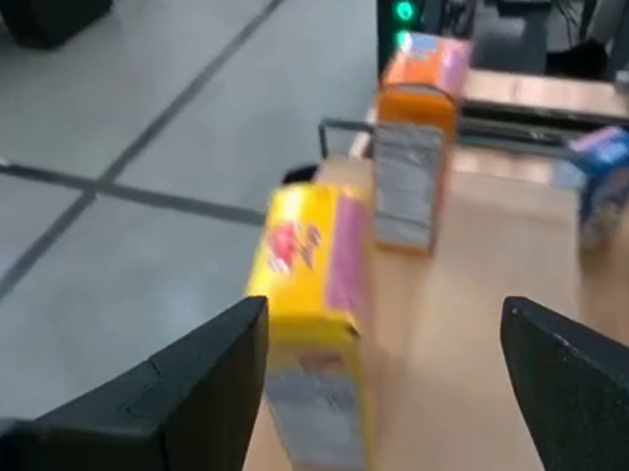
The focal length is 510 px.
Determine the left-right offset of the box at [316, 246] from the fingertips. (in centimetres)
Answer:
left: 2.1 cm
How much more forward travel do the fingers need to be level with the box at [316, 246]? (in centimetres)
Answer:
~7.2 cm
